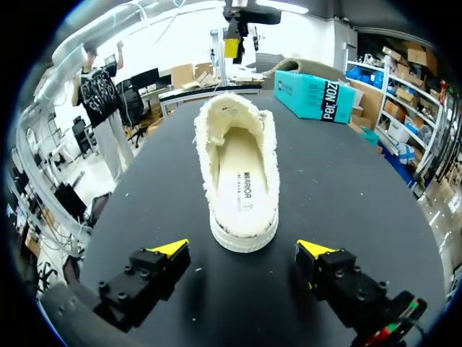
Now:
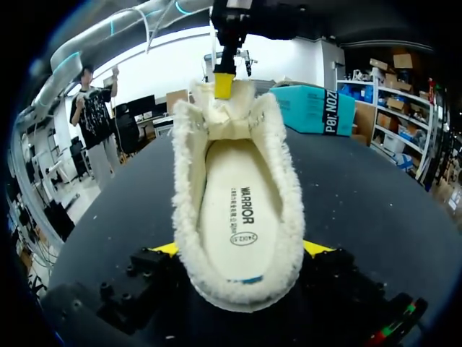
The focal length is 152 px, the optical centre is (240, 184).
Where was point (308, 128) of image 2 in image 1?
[307, 114]
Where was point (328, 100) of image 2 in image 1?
[328, 90]
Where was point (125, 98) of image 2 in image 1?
[129, 73]
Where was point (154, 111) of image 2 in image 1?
[158, 84]
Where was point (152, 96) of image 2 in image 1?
[156, 69]
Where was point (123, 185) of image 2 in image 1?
[147, 165]
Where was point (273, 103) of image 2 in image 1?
[267, 119]
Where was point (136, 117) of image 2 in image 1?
[139, 90]
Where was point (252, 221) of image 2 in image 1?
[250, 196]
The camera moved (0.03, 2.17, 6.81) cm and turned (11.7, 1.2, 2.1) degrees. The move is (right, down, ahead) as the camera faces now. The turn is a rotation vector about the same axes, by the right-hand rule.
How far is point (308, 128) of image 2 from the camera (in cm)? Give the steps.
Match in image 1: (307, 114)
Lens distortion: too large to triangulate
Depth ~ 39.9 cm
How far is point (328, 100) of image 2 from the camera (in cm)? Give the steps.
Match in image 1: (328, 90)
Lens distortion: too large to triangulate
Depth ~ 34.6 cm
